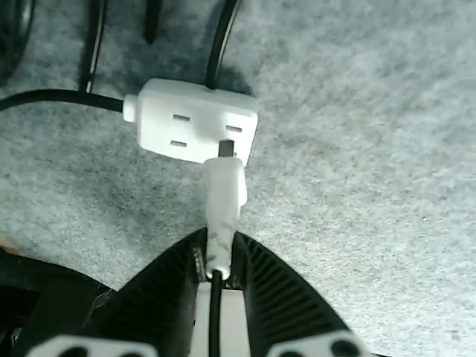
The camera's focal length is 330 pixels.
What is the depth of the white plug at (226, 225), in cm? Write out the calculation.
True span ≈ 4.5 cm
Endpoints: (224, 157), (228, 277)
Span in the image = √((228 - 224)² + (277 - 157)²) = 120 px
Distance = focal length · true span / span in the image = 330 · 4.5 / 120 = 12.4 cm
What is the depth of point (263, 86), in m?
0.146
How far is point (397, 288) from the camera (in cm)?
25.4
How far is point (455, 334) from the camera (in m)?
0.306
